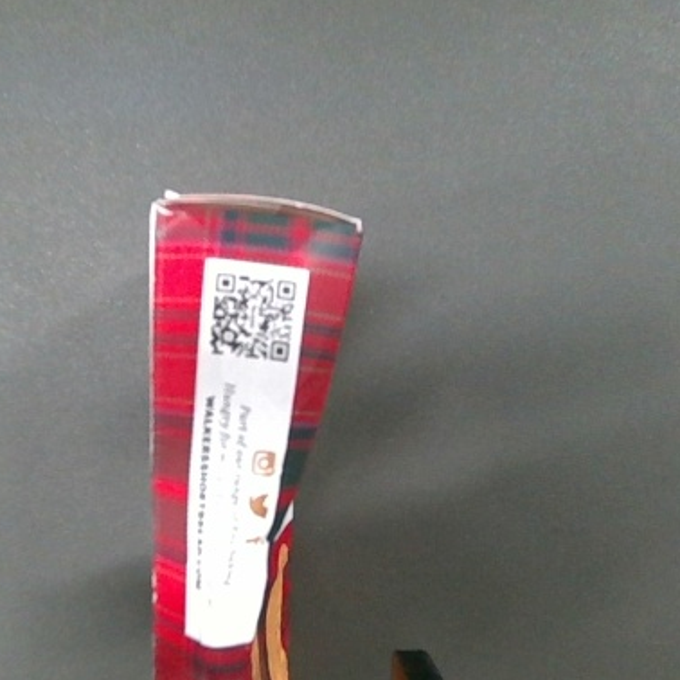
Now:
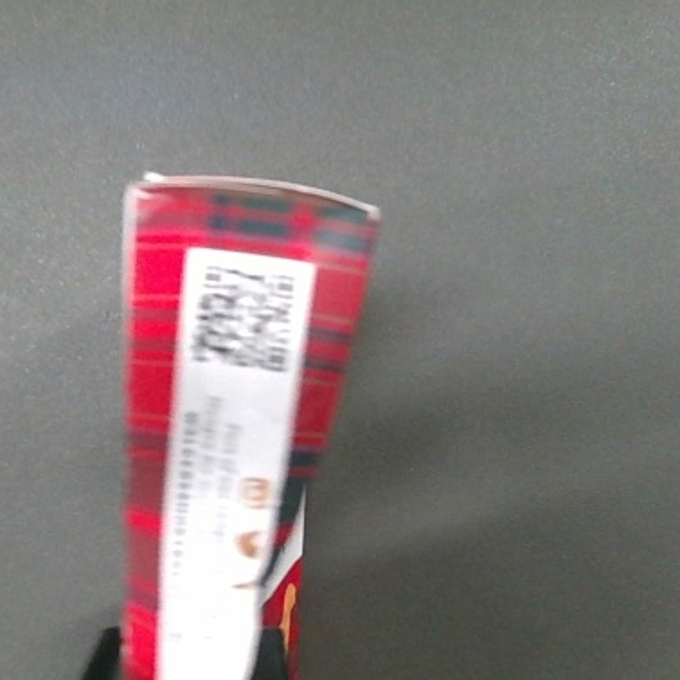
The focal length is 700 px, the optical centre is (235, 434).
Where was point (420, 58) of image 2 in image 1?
[397, 61]
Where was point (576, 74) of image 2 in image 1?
[541, 75]
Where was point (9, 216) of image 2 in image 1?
[20, 212]
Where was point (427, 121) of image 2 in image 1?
[404, 120]
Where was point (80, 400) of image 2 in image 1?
[88, 380]
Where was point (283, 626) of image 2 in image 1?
[278, 579]
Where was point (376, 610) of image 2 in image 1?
[360, 568]
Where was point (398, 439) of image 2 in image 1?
[379, 413]
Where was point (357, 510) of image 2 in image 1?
[342, 477]
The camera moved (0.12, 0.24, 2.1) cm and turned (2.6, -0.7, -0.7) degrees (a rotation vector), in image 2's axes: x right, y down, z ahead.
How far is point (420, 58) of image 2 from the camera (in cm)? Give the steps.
Same point in image 1: (397, 61)
Lens distortion: small
Without the rotation = (397, 61) rotated by (-2.6, 0.7, 0.7) degrees = (407, 102)
Shift in y = 102 - 58 = 44 px
Pixels from centre = 102 - 434 = -332 px
Depth = (focal length × move down - pixels from centre × move ahead) / shift = (700 × 0.24 - (-332) × 2.1) / 44 = (168 - (-697.2)) / 44 = 865.2 / 44 = 19.7 cm
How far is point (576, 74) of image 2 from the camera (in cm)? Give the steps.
Same point in image 1: (541, 75)
Lens distortion: small
Without the rotation = (541, 75) rotated by (-2.6, 0.7, 0.7) degrees = (549, 116)
Shift in y = 116 - 74 = 42 px
Pixels from centre = 116 - 434 = -318 px
Depth = (focal length × move down - pixels from centre × move ahead) / shift = (700 × 0.24 - (-318) × 2.1) / 42 = (168 - (-667.8)) / 42 = 835.8 / 42 = 19.9 cm
